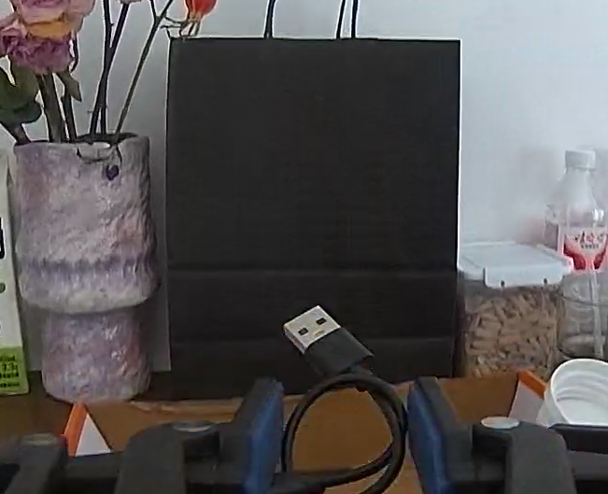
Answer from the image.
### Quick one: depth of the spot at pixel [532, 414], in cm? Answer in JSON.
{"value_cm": 47.5}

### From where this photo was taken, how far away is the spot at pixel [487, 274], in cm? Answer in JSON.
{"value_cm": 59.9}

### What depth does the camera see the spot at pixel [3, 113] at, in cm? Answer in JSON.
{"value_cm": 53.9}

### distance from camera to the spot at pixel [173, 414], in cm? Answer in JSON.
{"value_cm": 46.2}

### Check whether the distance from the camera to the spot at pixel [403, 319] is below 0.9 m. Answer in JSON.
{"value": true}

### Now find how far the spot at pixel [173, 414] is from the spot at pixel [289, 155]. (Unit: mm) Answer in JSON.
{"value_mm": 237}

